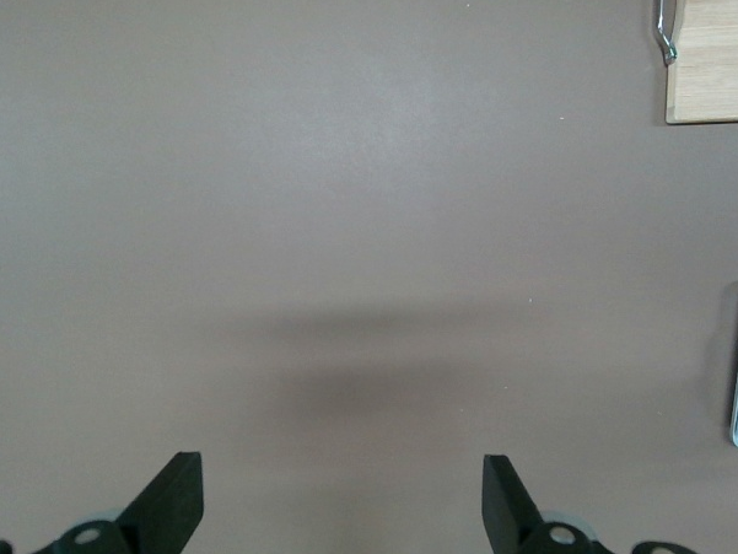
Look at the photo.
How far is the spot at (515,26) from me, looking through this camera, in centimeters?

50 cm

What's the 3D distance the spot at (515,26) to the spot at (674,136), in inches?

8 in

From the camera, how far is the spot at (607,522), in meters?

0.58 m

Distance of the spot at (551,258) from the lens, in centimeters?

53 cm

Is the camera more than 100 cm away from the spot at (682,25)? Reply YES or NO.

NO

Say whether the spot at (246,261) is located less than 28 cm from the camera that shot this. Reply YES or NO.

NO

